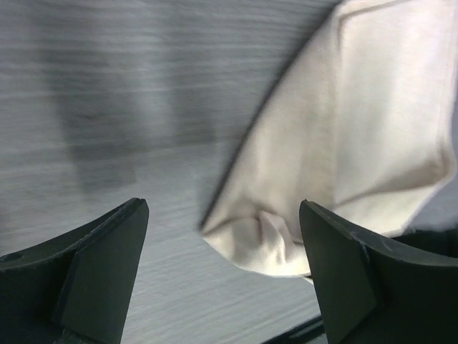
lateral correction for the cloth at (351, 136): Right
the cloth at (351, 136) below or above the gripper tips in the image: Above
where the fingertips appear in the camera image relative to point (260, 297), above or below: Above
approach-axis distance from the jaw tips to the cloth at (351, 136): 95 mm
